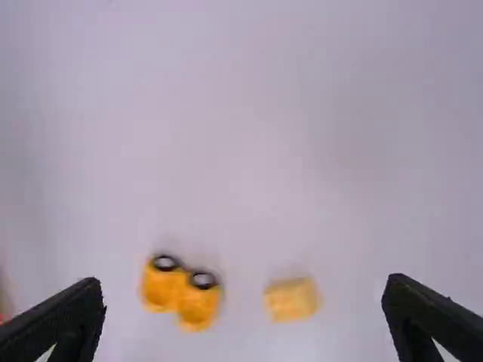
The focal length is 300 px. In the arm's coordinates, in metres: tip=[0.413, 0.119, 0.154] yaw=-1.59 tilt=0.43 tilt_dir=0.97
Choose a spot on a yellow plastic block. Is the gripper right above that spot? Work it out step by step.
Yellow plastic block: at (292, 299)
Going straight down, the gripper lands at: (319, 178)
Error right in the picture ~ -0.019 m
Error up in the picture ~ -0.118 m
Picture right, in the arm's axes = (cos(yaw), sin(yaw)) = (cos(-1.59), sin(-1.59)) = (-0.019, -1.000)
Picture up, in the arm's axes = (-sin(yaw), cos(yaw)) = (1.000, -0.019)
Move = error right * picture right + error up * picture up = -0.019 * (-0.019, -1.000) + (-0.118) * (1.000, -0.019) = (-0.118, 0.021) m
Target = tip + move = (0.413, 0.119) + (-0.118, 0.021) = (0.295, 0.140) m
Length of the move = sqrt((-0.118)**2 + 0.021**2) = 0.120 m
Lined up (within 0.02 m)? 0.120 >= 0.02, so no
